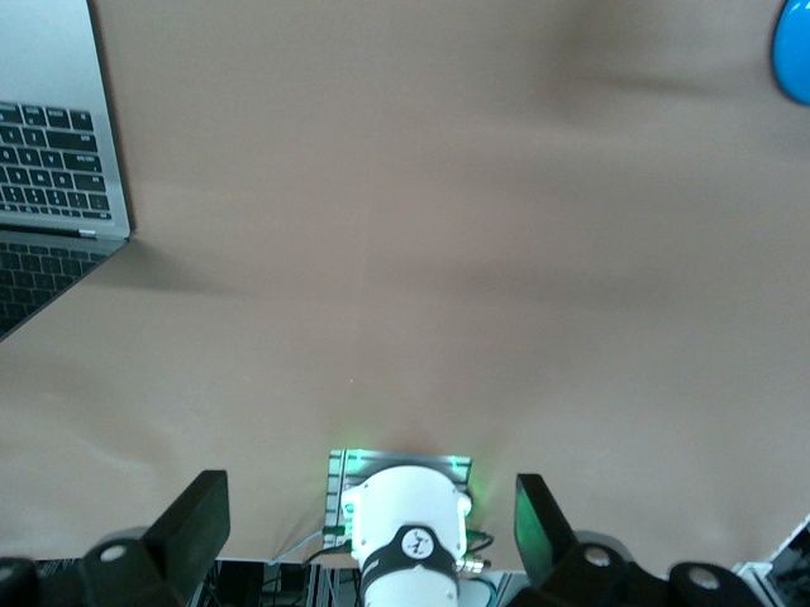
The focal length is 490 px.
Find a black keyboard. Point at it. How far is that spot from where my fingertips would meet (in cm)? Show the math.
Where the fingertips would meet: at (375, 483), depth ≈ 16.4 cm
Black keyboard: at (52, 176), depth ≈ 44.8 cm
Forward = object depth - fingertip depth = 44.8 - 16.4 = 28.4 cm
Right of the fingertips ≈ -31.8 cm
Down from the fingertips ≈ -17.9 cm
Total distance = sqrt(forward^2 + right^2 + down^2) = sqrt(28.4^2 + (-31.8)^2 + (-17.9)^2) = 46.2 cm
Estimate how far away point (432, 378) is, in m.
0.603
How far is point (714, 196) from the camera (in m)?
0.496
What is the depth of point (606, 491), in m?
0.733
